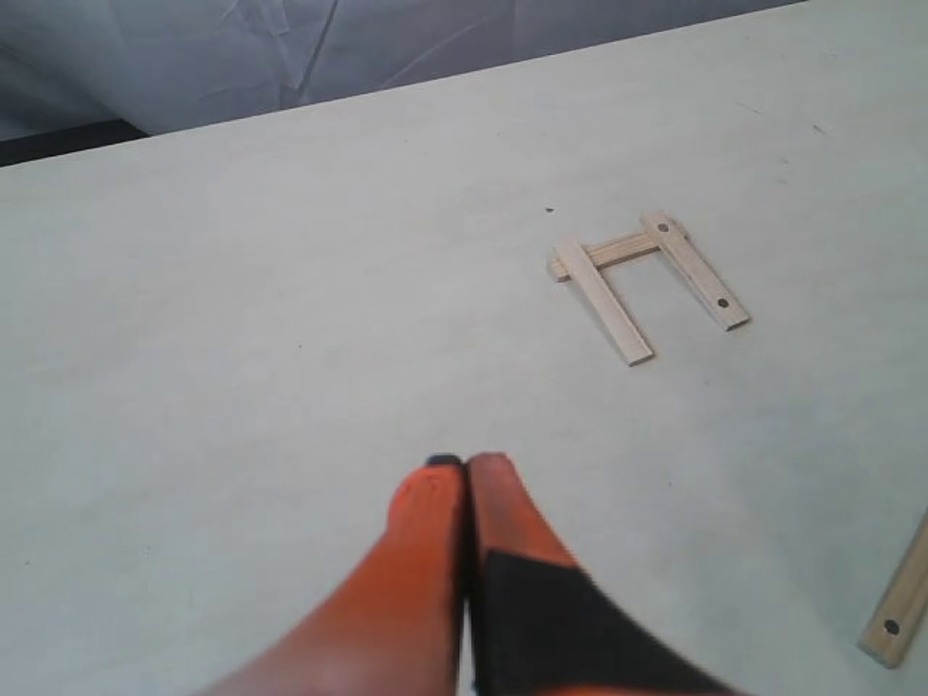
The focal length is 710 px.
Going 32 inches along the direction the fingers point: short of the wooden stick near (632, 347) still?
no

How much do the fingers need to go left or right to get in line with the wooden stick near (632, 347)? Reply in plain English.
Something like 4.5 inches right.

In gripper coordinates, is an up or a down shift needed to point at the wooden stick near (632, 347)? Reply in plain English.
It's down.

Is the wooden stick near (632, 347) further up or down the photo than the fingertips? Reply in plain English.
The wooden stick near (632, 347) is further up in the photo.

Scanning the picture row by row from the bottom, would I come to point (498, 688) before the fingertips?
Yes.

